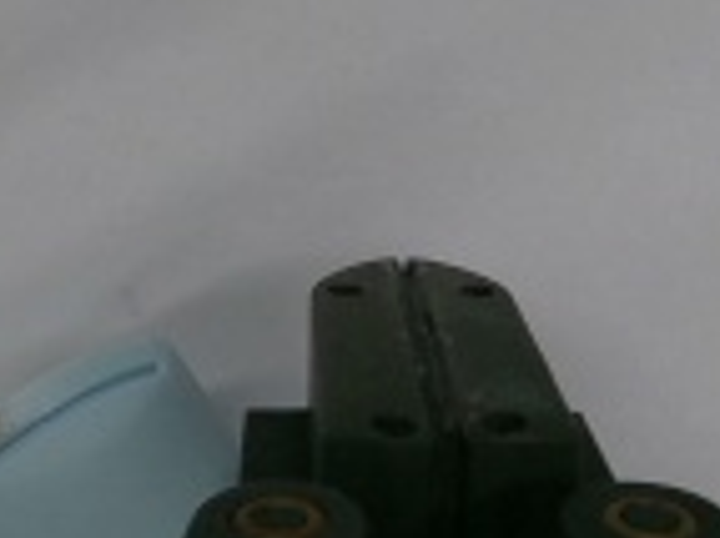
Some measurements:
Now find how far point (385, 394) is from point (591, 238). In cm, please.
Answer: 4.7 cm.
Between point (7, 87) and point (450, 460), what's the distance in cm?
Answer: 7.3 cm.
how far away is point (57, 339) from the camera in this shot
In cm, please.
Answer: 11.9 cm.
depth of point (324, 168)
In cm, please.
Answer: 12.4 cm.
